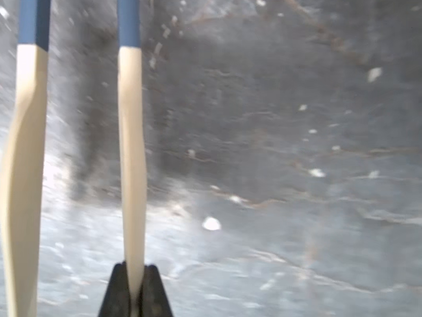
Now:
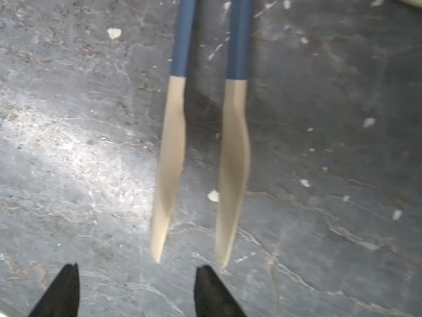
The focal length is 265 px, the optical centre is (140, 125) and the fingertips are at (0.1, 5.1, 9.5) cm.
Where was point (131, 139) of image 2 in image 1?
[91, 191]
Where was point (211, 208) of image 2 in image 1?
[212, 238]
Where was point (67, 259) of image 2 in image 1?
out of view
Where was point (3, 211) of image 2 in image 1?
out of view
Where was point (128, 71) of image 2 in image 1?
[60, 114]
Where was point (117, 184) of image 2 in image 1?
[93, 246]
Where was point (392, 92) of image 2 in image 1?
[393, 27]
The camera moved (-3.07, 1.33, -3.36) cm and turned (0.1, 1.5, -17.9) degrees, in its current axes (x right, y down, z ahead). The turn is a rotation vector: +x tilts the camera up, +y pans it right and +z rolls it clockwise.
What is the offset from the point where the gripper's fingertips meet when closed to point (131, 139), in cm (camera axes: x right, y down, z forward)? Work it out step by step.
Match in image 1: (91, 191)
Lens distortion: small
Without the rotation = (91, 191) rotated by (-0.1, -1.5, 17.9) degrees = (66, 172)
Shift in x = 66 - 131 = -65 px
Pixels from centre = 66 - 140 = -74 px
Depth = (focal length × move right - pixels from centre × move ahead) / shift = (265 × (-3.07) - (-74) × (-3.36)) / (-65) = (-813.55 - 248.64) / (-65) = -1062.19 / (-65) = 16.3 cm
Right of the camera = (x - centre x) × depth / focal length = (131 - 140) × 16.3 / 265 = -0.6 cm
Down from the camera = (y - centre y) × depth / focal length = (139 - 125) × 16.3 / 265 = 0.9 cm
Offset = (right, down, depth) - fingertips = (-0.6, 0.9, 16.3) - (0.1, 5.1, 9.5) = (-0.7, -4.2, 6.8) cm
Between the fingers? no
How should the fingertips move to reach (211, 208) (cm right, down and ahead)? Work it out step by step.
Match in image 1: (212, 238)
Lens distortion: small
Without the rotation = (212, 238) rotated by (-0.1, -1.5, 17.9) degrees = (167, 254)
Shift in y = 254 - 208 = 46 px
Pixels from centre = 254 - 125 = 129 px
Depth = (focal length × move down - pixels from centre × move ahead) / shift = (265 × 1.33 - 129 × (-3.36)) / 46 = (352.45 - (-433.44)) / 46 = 785.89 / 46 = 17.1 cm
Right of the camera ≈ 4.6 cm
Down from the camera ≈ 5.0 cm
Offset = (right, down, depth) - fingertips = (4.6, 5.0, 17.1) - (0.1, 5.1, 9.5) = (4.5, -0.1, 7.6) cm
Between the fingers? no
